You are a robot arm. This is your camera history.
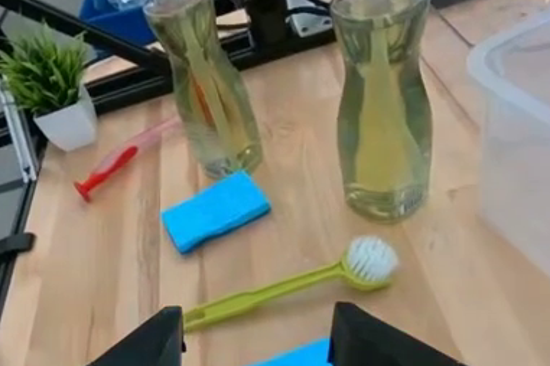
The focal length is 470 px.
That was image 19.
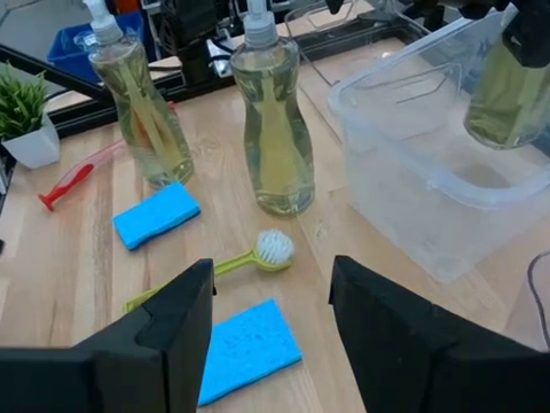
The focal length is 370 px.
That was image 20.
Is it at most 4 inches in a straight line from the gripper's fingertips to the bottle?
No.
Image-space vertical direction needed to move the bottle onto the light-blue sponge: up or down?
Down.
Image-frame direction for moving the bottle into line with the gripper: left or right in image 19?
Left.
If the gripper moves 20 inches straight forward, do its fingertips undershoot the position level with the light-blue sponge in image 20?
No.
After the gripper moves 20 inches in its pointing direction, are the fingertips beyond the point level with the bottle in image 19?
Yes.
